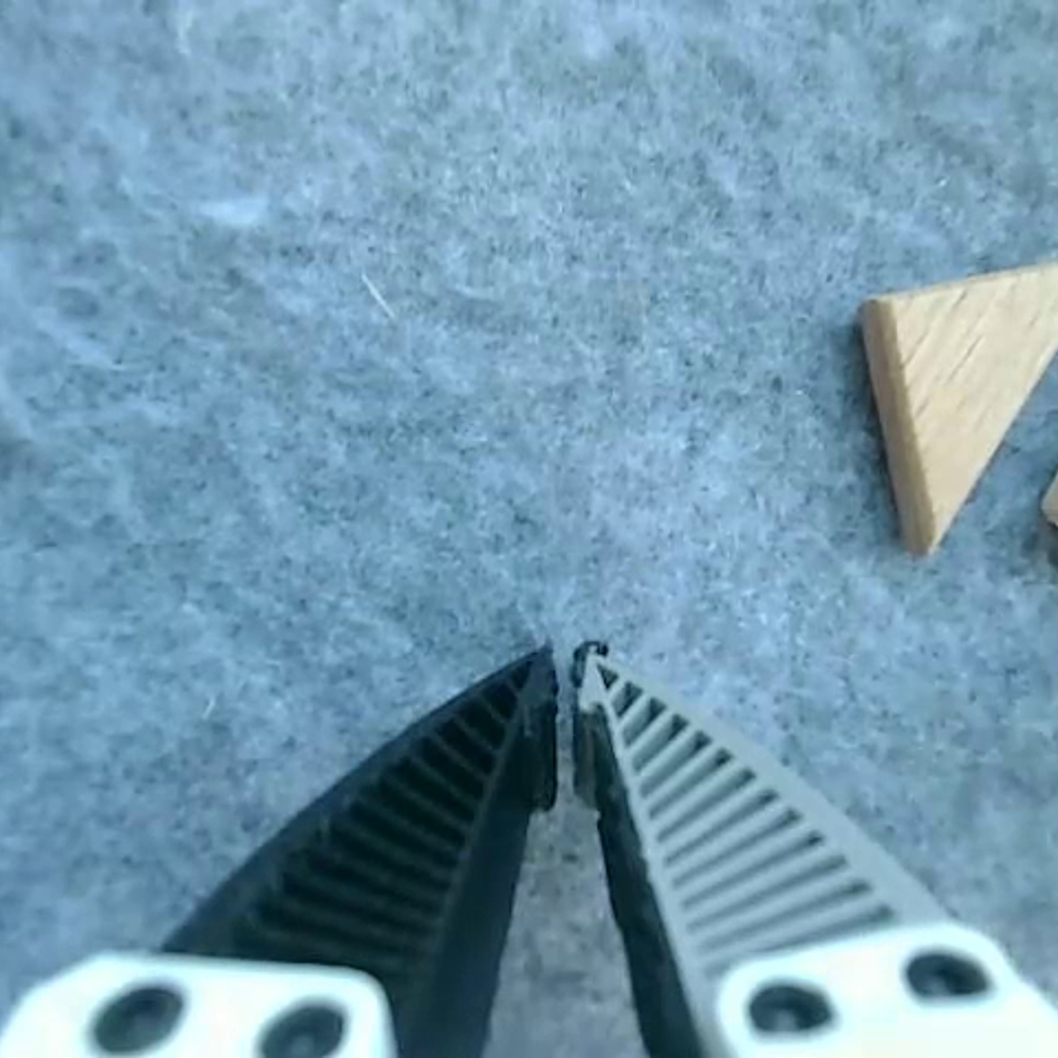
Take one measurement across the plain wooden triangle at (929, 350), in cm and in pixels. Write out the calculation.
Actual span ≈ 2.4 cm
Edges: (863, 310), (1021, 407)
Span in pixels = √((1021 − 863)² + (407 − 310)²) = 185 px
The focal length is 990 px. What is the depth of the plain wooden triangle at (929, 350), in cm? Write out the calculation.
Distance from the camera = focal length × actual span / span in pixels = 990 × 2.4 / 185 = 12.8 cm
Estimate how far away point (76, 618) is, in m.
0.12
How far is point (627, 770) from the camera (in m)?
0.10
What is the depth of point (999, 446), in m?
0.14
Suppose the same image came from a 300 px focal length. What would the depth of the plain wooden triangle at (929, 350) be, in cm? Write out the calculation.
Distance from the camera = focal length × actual span / span in pixels = 300 × 2.4 / 185 = 3.9 cm
